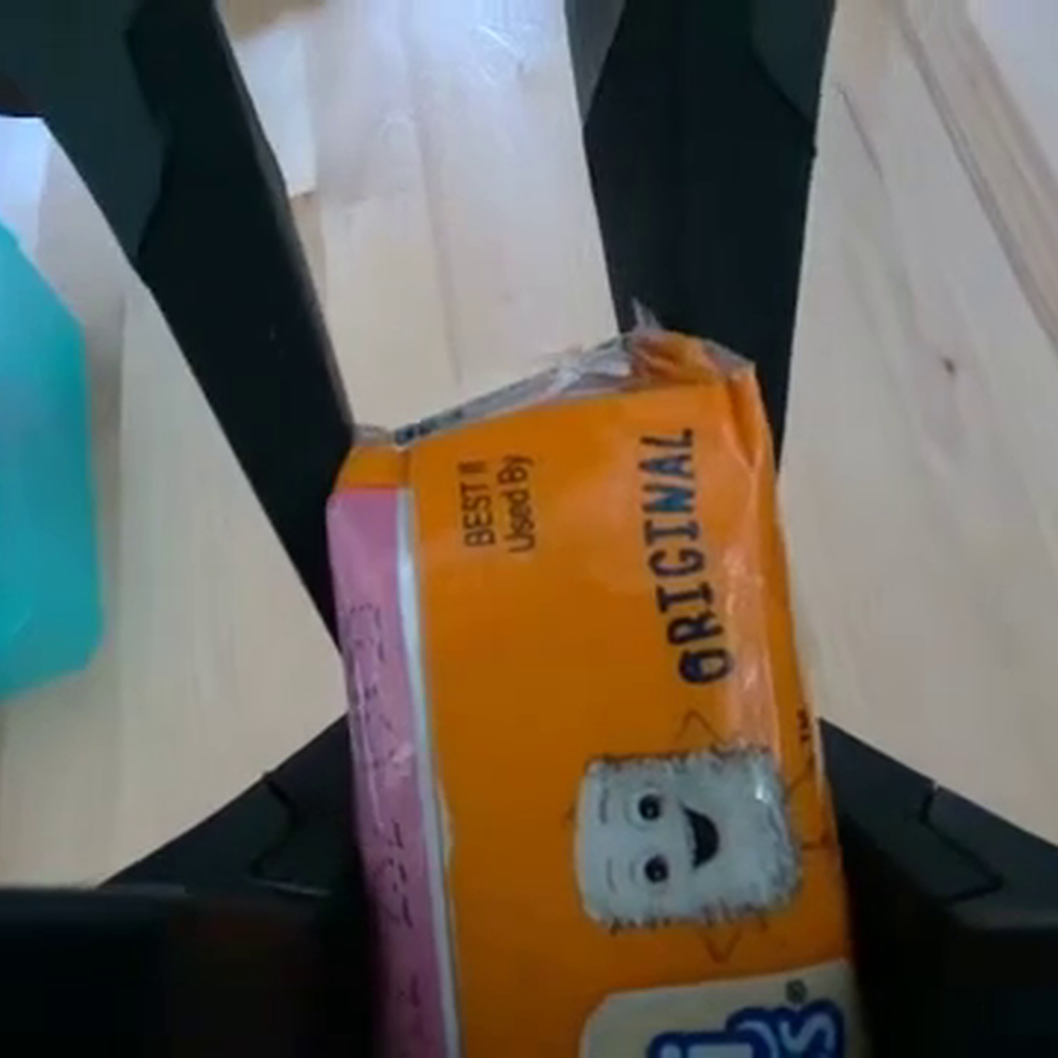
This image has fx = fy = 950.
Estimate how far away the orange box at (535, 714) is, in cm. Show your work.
Real size ~ 3.1 cm
Opposite edges: (354, 733), (802, 687)
Apparent size = sqrt((802 - 354)**2 + (733 - 687)**2) = 450 px
Distance = focal length * real size / apparent size = 950 * 3.1 / 450 = 6.5 cm
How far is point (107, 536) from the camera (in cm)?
36.9
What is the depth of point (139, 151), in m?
0.068
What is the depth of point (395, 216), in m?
0.391
